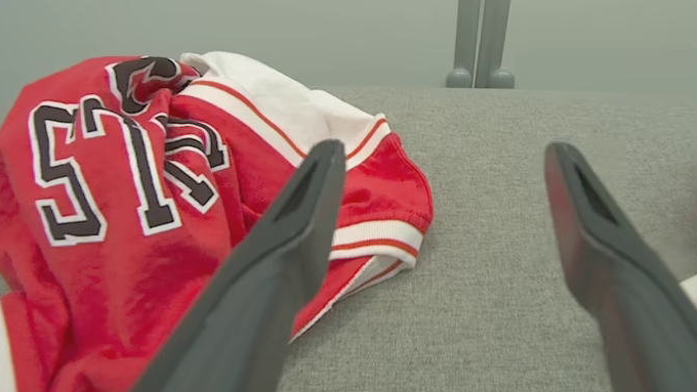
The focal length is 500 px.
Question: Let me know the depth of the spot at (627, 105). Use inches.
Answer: around 15.5 inches

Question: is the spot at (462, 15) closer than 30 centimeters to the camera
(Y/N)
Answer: N

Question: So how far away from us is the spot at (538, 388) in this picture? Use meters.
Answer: around 0.206 meters

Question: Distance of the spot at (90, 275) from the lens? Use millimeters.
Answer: around 205 millimeters

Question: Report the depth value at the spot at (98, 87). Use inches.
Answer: around 8.9 inches

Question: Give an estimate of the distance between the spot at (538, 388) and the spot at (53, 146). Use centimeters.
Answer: around 22.0 centimeters

